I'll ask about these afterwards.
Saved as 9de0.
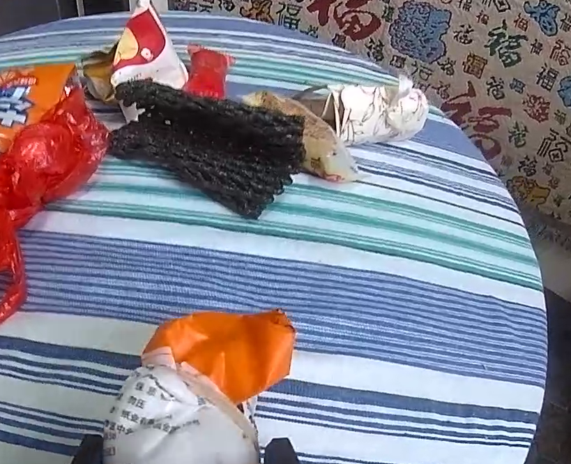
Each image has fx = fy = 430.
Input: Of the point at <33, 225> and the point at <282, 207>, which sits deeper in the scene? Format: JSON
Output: {"answer": "point at <282, 207>"}
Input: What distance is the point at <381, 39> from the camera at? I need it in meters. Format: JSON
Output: {"answer_m": 0.626}
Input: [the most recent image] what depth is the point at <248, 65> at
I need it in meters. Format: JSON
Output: {"answer_m": 0.390}
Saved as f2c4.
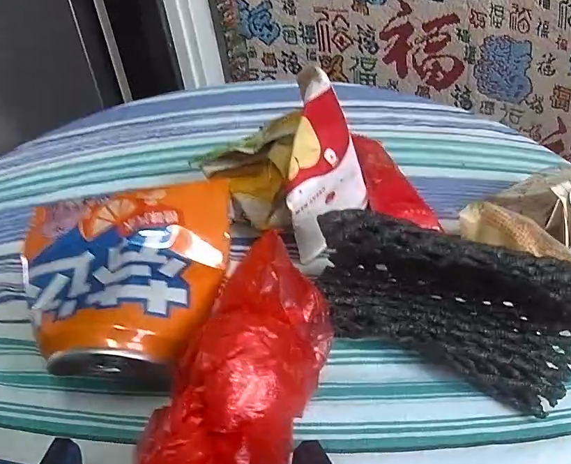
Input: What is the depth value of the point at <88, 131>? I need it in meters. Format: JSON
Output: {"answer_m": 0.390}
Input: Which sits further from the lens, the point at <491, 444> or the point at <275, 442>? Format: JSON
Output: {"answer": "point at <491, 444>"}
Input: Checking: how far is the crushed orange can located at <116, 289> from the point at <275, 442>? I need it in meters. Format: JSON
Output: {"answer_m": 0.069}
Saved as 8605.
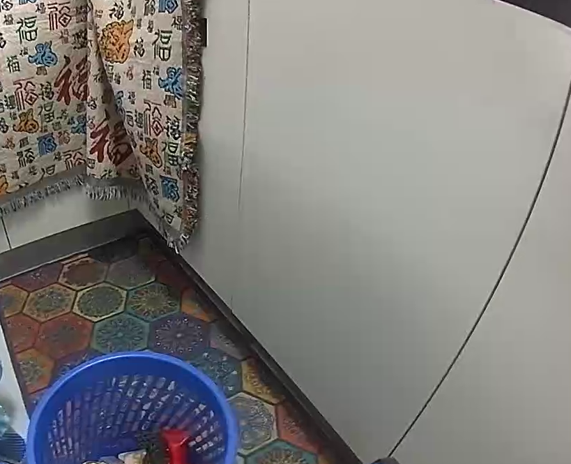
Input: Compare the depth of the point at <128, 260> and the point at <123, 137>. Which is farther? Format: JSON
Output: {"answer": "point at <128, 260>"}
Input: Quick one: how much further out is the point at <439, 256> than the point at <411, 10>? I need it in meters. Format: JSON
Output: {"answer_m": 0.057}
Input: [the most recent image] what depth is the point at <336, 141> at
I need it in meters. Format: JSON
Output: {"answer_m": 0.501}
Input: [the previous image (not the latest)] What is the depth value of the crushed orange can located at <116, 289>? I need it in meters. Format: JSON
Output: {"answer_m": 0.129}
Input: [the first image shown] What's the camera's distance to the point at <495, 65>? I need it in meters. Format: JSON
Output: {"answer_m": 0.584}
